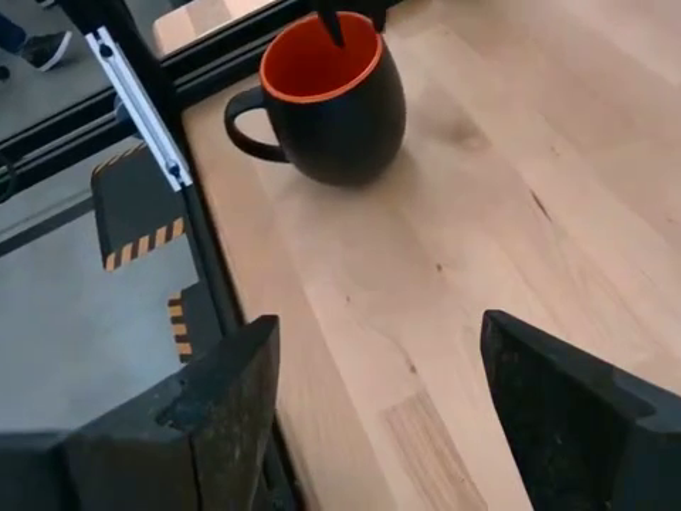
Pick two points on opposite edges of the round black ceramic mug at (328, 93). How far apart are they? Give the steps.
Actual size ≈ 11.1 cm
Endpoints: (260, 67), (405, 123)
Size in the image = √((405 − 260)² + (123 − 67)²) = 155 px
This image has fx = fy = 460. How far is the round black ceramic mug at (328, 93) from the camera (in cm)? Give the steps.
Depth = focal length × actual size ÷ size in the image = 460 × 11.1 ÷ 155 = 32.9 cm
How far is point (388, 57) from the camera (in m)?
0.30
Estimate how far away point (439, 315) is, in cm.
30.9
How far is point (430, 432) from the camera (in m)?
0.28
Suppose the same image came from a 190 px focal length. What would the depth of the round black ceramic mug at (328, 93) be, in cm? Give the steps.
Depth = focal length × actual size ÷ size in the image = 190 × 11.1 ÷ 155 = 13.6 cm
